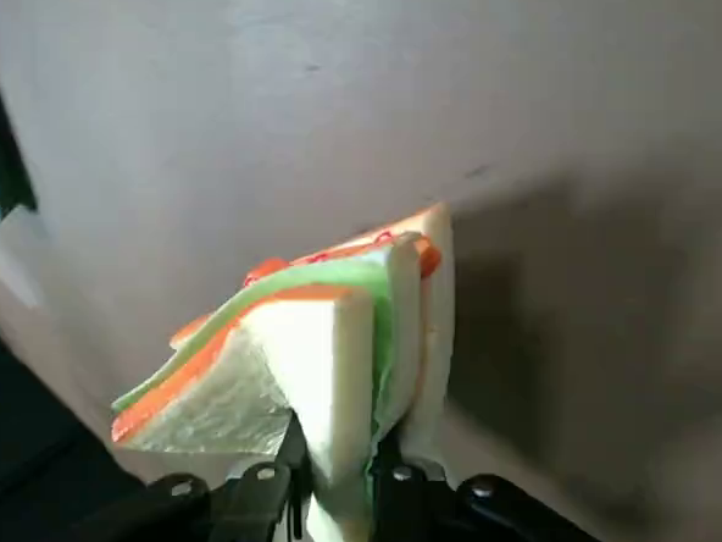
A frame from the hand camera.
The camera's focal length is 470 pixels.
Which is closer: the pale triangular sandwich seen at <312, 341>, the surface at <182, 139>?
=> pale triangular sandwich seen at <312, 341>
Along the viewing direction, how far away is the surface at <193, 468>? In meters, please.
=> 0.506
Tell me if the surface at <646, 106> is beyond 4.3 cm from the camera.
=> yes
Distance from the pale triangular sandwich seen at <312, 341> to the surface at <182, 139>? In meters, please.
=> 0.159
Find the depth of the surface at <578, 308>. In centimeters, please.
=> 14.1
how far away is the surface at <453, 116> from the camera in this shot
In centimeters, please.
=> 13.6
